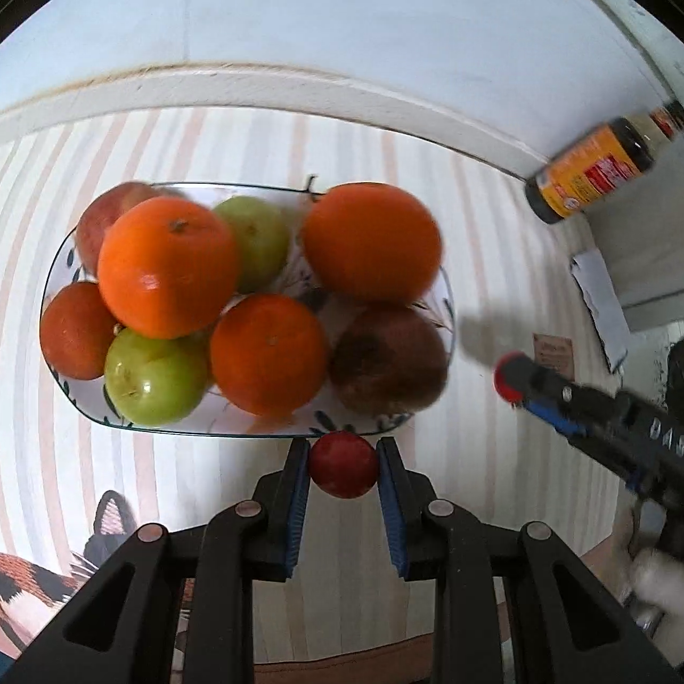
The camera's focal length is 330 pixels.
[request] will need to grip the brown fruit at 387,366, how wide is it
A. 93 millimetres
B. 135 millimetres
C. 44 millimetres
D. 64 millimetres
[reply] D
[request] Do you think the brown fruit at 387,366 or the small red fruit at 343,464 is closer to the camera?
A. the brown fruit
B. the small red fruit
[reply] B
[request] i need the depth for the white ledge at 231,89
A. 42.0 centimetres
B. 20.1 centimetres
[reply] B
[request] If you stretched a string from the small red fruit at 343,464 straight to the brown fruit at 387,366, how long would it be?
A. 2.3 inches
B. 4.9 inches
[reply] A
